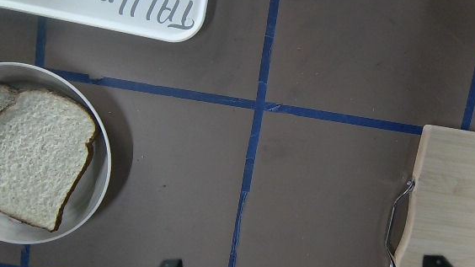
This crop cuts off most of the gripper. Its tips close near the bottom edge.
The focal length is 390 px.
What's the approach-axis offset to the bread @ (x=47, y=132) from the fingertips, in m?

0.250 meters forward.

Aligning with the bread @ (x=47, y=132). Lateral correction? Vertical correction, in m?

0.245 meters to the left and 0.022 meters up should do it.

